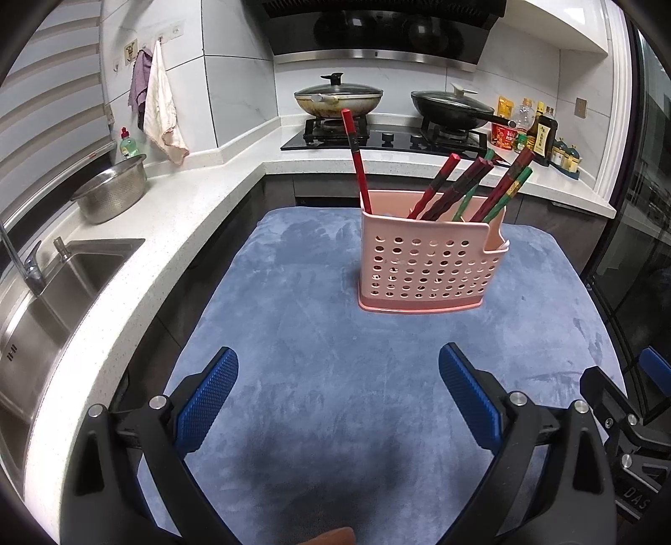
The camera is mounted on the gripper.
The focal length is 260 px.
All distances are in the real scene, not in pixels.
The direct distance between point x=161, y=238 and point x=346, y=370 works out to 39.2 cm.
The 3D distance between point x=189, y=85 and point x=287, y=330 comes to 72.9 cm.
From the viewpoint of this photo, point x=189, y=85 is 50.4 cm away.
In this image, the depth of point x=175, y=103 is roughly 53.7 cm.
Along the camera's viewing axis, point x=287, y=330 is 32.5 cm out.
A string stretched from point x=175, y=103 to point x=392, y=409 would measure 90.0 cm.
